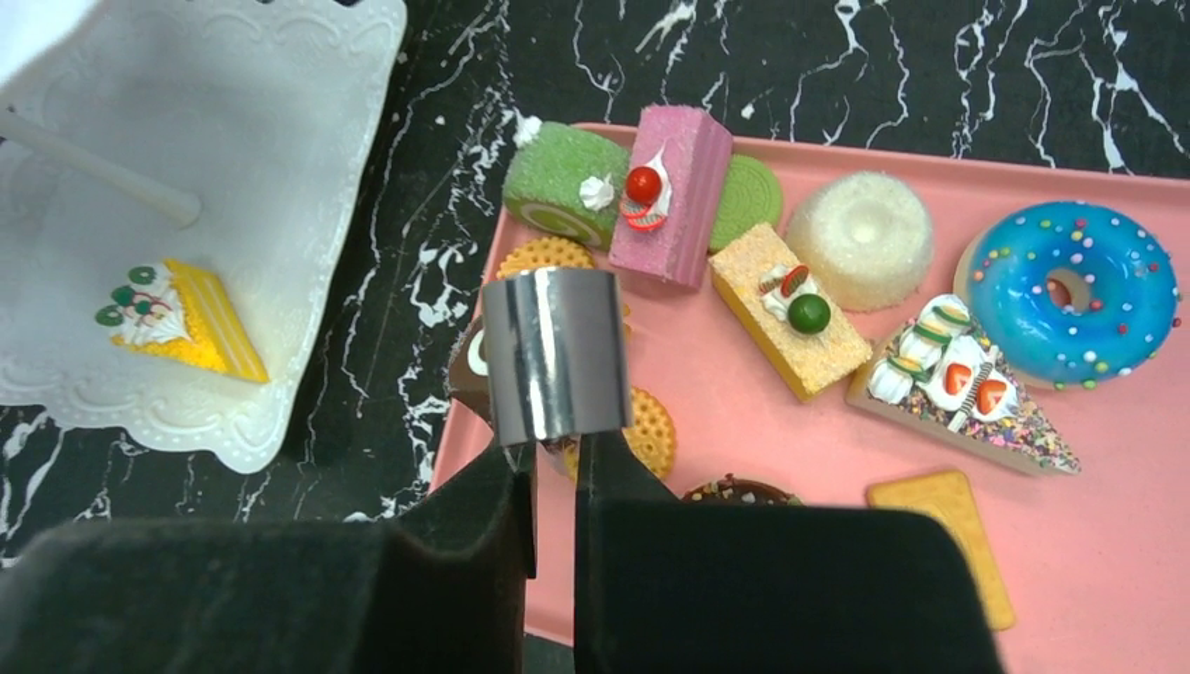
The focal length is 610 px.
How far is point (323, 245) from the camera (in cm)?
30.3
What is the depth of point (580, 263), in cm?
26.8
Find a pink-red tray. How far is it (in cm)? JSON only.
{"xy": [1088, 537], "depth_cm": 21.6}
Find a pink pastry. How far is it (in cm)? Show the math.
Location: (684, 141)
Edges: (654, 275), (691, 108)
Apparent span = √((691 - 654)² + (275 - 108)²) = 171 px
Physical span ≈ 6.5 cm
Depth = focal length × physical span / apparent span = 610 × 6.5 / 171 = 23.2 cm
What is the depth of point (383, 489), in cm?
28.1
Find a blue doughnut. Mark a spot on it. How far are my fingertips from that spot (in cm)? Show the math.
Where the fingertips would meet: pixel (563, 415), depth ≈ 14.9 cm
Blue doughnut: pixel (1084, 347), depth ≈ 20.2 cm
Ahead = object depth - fingertip depth = 20.2 - 14.9 = 5.3 cm
Right of the fingertips ≈ 17.2 cm
Down from the fingertips ≈ -1.6 cm
Total distance = √(ahead² + right² + down²) = √(5.3² + 17.2² + (-1.6)²) = 18.1 cm
